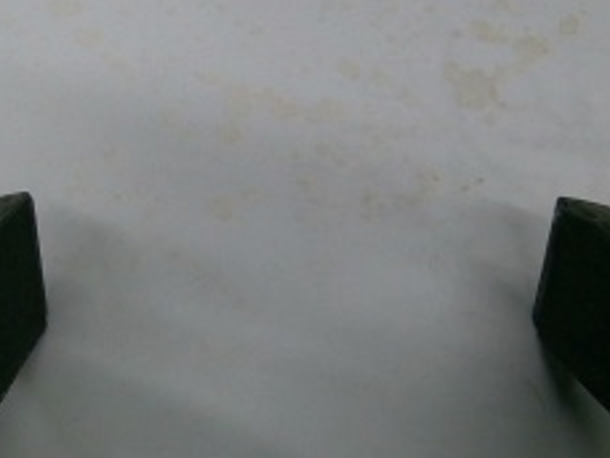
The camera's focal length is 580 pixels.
Would you say the spot at (118,451) sits under 6 inches away from the camera?
yes
Would you say the spot at (241,206) sits under 2 inches away from the camera?
no
Would you say the spot at (560,384) sits under 7 inches away from the camera?
yes
